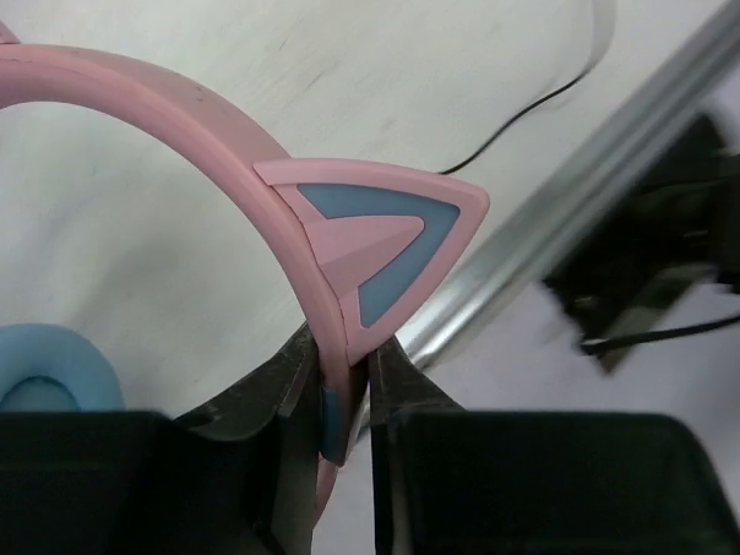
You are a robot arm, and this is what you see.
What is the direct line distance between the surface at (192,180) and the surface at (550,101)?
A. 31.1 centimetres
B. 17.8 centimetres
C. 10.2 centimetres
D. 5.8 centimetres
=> A
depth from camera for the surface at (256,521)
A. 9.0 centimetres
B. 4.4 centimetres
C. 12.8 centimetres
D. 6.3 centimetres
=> D
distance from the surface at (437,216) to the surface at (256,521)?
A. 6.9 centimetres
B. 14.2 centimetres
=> A
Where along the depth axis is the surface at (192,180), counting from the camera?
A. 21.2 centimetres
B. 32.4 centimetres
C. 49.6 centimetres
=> B
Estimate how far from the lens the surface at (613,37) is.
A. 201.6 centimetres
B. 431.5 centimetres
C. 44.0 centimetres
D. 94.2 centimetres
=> C
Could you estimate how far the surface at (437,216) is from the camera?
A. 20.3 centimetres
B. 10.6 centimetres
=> B
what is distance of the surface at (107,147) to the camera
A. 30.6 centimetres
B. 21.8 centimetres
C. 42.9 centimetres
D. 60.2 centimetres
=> A
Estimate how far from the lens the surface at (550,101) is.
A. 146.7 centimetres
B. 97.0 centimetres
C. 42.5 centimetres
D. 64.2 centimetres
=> C
